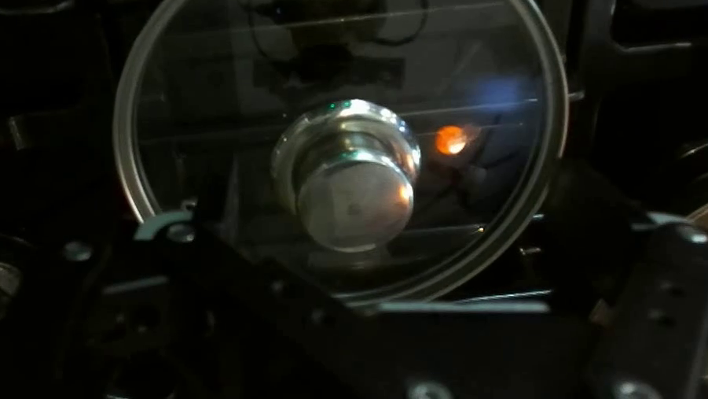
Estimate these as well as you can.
**Question:** What is the distance between the camera and the lid near (337, 30), in cm?
**Answer:** 24.0 cm from the camera.

**Question:** How wide is the shiny metal knob from the gripper's point of view, in cm?
**Answer:** About 5.5 cm.

**Question:** If I'm looking through this camera, how far away is the shiny metal knob, in cm?
**Answer:** I'd estimate 20.5 cm.

